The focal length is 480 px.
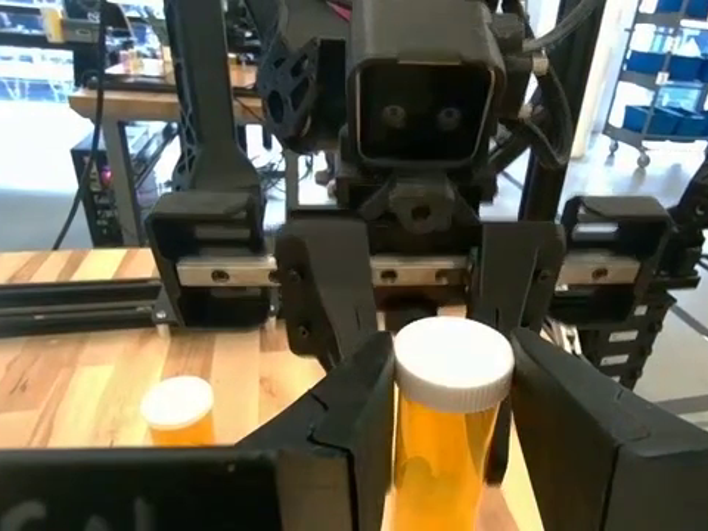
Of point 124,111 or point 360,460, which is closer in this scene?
point 360,460

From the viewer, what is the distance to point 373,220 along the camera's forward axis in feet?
0.57

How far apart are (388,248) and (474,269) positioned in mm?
34

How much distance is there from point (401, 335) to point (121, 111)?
1746 mm

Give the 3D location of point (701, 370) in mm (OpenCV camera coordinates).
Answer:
(1371, 417, 1736)

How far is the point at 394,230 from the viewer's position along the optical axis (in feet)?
0.58

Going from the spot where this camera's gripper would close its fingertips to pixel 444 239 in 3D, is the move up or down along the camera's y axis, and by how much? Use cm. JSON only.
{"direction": "up", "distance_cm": 3.0}

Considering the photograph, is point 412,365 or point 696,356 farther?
point 696,356

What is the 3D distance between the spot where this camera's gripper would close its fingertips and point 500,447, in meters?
0.04

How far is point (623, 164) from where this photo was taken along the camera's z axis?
4065 millimetres

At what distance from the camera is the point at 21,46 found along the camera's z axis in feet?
10.94

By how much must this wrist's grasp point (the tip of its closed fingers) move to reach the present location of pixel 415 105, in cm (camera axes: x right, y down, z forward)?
(-0.1, -7.3, 4.8)

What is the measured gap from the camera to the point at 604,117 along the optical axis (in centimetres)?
423.3

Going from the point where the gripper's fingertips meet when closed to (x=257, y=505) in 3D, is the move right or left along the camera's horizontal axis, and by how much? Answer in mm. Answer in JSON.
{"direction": "left", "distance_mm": 29}

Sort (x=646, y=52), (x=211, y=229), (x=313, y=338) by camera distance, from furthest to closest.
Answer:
(x=646, y=52)
(x=211, y=229)
(x=313, y=338)

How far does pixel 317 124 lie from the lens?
10.69 inches

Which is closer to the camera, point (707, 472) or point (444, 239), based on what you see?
point (707, 472)

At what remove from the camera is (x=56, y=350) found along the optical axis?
1.602 ft

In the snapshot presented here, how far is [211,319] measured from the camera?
0.642 ft

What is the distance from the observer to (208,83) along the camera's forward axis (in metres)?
0.43

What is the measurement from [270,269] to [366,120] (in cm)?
6.7

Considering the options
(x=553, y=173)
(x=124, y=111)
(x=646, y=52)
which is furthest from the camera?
(x=646, y=52)

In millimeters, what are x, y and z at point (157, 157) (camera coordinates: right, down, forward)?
(-920, -511, 2358)

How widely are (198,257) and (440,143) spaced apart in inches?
3.92

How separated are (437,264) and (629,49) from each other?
4.77m

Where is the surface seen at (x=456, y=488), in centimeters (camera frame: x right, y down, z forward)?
(2.4, 5.1, 10.7)

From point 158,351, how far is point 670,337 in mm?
2138
